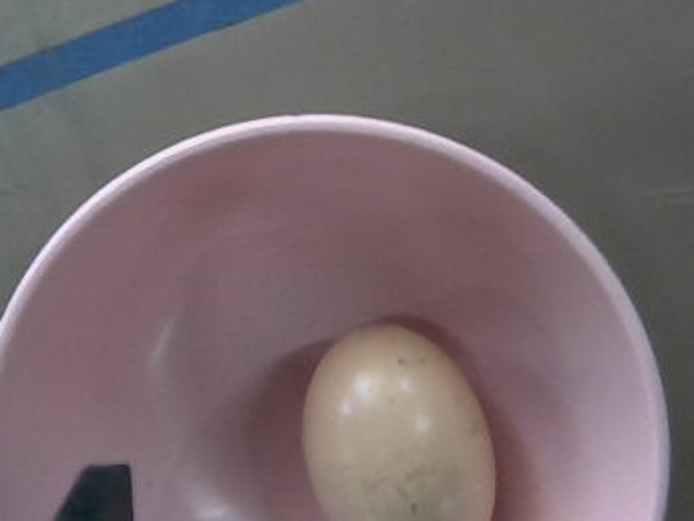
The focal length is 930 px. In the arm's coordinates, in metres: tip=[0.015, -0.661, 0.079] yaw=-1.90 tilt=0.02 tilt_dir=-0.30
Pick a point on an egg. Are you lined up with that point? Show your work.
Egg: pixel (399, 453)
Going straight down, the gripper lands at: (397, 401)
Offset right in the image ~ -0.001 m
Offset up in the image ~ -0.010 m
Image right, in the arm's axes = (cos(yaw), sin(yaw)) = (cos(-1.90), sin(-1.90)) = (-0.323, -0.946)
Image up, in the arm's axes = (-sin(yaw), cos(yaw)) = (0.946, -0.323)
Move = offset right * image right + offset up * image up = -0.001 * (-0.323, -0.946) + (-0.010) * (0.946, -0.323) = (-0.009, 0.004) m
Goal = tip + move = (0.015, -0.661) + (-0.009, 0.004) = (0.006, -0.657) m
Length of the move = sqrt((-0.009)**2 + 0.004**2) = 0.010 m
Lined up (within 0.02 m)? 0.010 < 0.02, so yes
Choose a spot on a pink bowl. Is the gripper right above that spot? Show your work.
Pink bowl: pixel (165, 328)
Going straight down, the gripper lands at: (397, 401)
Offset right in the image ~ -0.055 m
Offset up in the image ~ 0.010 m
Image right, in the arm's axes = (cos(yaw), sin(yaw)) = (cos(-1.90), sin(-1.90)) = (-0.323, -0.946)
Image up, in the arm's axes = (-sin(yaw), cos(yaw)) = (0.946, -0.323)
Move = offset right * image right + offset up * image up = -0.055 * (-0.323, -0.946) + 0.010 * (0.946, -0.323) = (0.027, 0.049) m
Goal = tip + move = (0.015, -0.661) + (0.027, 0.049) = (0.042, -0.612) m
Length of the move = sqrt(0.027**2 + 0.049**2) = 0.056 m
Lined up (within 0.02 m)? 0.056 >= 0.02, so no
